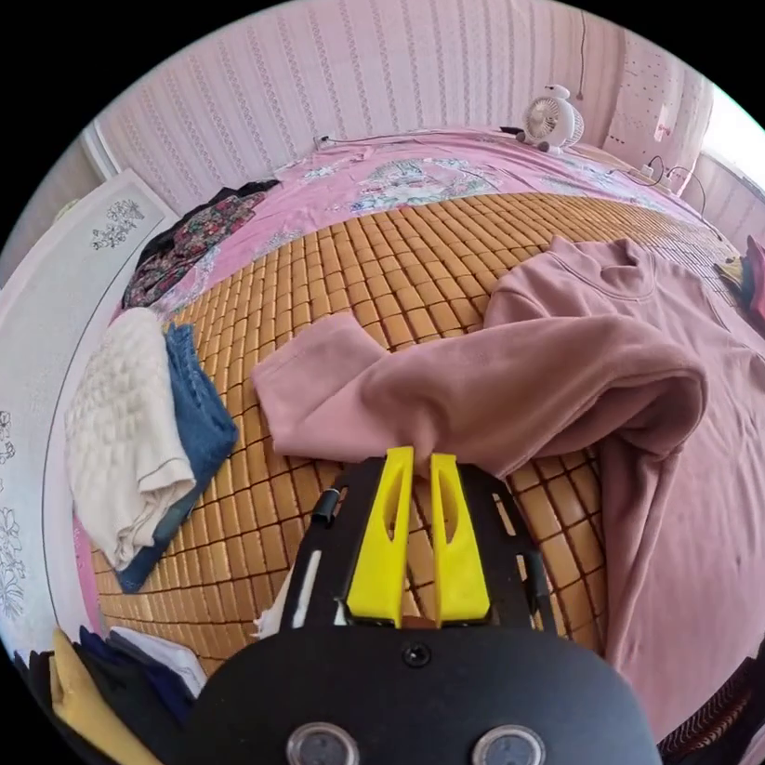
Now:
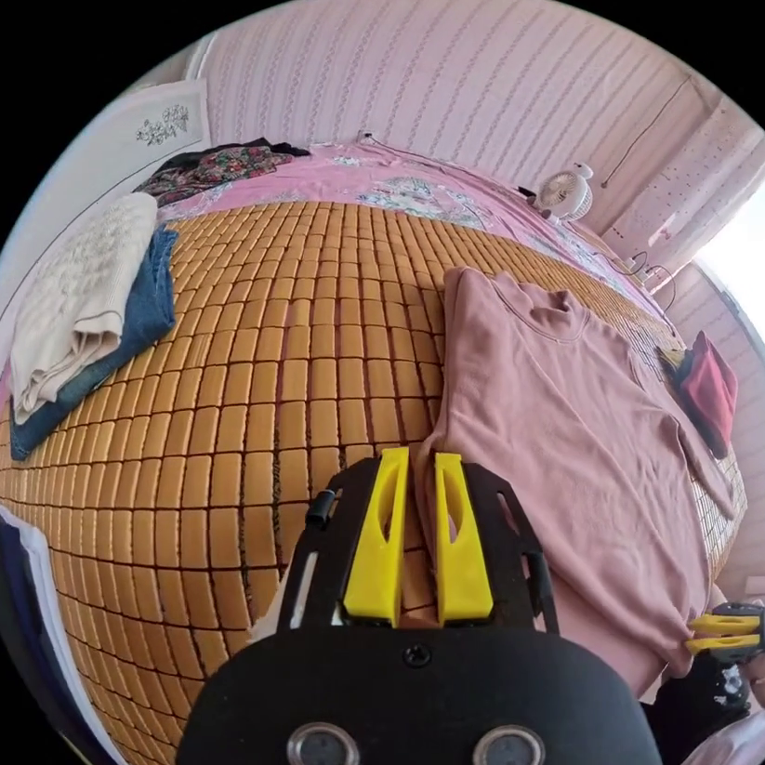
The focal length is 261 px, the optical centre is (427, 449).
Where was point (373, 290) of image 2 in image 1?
[424, 322]
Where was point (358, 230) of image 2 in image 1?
[373, 249]
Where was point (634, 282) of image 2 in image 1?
[661, 190]
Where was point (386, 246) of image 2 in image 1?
[411, 258]
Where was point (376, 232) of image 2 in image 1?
[393, 243]
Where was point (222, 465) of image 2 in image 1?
hidden
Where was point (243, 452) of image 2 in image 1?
hidden
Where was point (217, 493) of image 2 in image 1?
hidden
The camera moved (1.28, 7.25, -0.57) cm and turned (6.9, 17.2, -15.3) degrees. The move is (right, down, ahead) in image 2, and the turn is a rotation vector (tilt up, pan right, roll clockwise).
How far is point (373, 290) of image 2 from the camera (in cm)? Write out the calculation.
In image 1: (424, 322)
Lens distortion: too large to triangulate
Estimated depth ≈ 25.4 cm
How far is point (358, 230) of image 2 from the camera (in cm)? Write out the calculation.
In image 1: (373, 249)
Lens distortion: too large to triangulate
Estimated depth ≈ 30.8 cm
